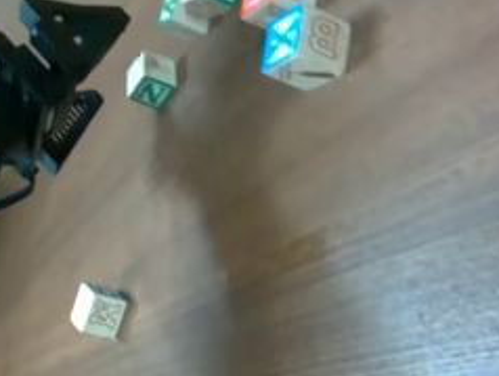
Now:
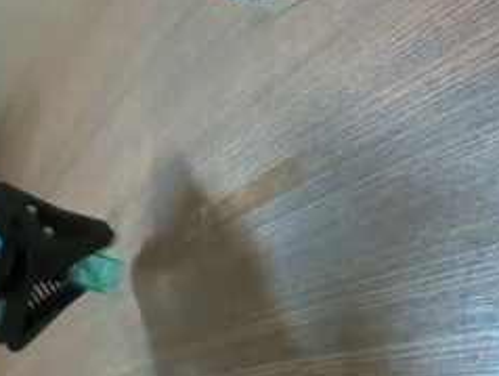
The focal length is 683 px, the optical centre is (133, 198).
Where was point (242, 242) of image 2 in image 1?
[260, 310]
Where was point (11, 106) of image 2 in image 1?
hidden
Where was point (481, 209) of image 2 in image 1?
out of view
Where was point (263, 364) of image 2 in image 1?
out of view
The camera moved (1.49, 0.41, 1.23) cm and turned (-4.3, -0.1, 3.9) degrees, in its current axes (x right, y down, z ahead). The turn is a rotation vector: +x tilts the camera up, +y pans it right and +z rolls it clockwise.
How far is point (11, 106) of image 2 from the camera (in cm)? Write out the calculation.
Match in image 1: hidden, so can't triangulate
Depth by eye ≈ 98.7 cm
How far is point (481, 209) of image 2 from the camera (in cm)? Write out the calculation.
Match in image 1: out of view, so can't triangulate
Depth by eye ≈ 21.1 cm
